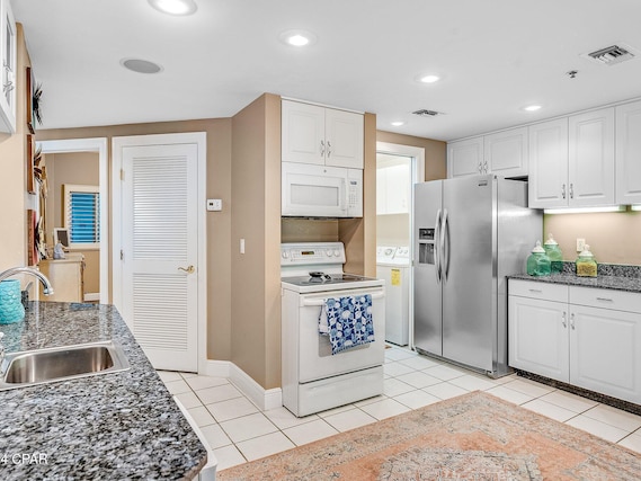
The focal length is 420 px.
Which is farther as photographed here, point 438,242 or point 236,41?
point 438,242

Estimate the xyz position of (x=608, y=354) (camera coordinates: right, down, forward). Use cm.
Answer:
(207, 82, 296)

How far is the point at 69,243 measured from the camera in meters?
6.43

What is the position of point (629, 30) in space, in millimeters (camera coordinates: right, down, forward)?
(1585, -1075, 2113)

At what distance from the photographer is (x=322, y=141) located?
3.27 metres

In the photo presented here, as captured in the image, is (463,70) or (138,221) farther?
(138,221)

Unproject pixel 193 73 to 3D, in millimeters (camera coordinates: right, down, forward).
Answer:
(-821, -1077, 2702)

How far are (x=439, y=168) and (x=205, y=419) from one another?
3.39 metres

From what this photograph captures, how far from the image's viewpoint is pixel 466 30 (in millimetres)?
2127

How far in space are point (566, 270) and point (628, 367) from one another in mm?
1119

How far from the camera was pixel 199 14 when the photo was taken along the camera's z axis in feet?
6.49

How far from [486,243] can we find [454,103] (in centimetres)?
121

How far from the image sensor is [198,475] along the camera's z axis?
916 millimetres

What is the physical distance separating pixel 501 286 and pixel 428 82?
6.16ft

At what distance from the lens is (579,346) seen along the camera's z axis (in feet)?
10.3

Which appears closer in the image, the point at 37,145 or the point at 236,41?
the point at 236,41

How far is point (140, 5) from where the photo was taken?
190 centimetres

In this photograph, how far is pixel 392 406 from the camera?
303 cm

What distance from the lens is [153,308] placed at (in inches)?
152

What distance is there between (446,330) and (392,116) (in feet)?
6.67

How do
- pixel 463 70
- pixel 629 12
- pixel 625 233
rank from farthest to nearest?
pixel 625 233 > pixel 463 70 > pixel 629 12

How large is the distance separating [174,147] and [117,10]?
1.90 meters

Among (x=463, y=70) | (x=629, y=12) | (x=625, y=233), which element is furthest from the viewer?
(x=625, y=233)
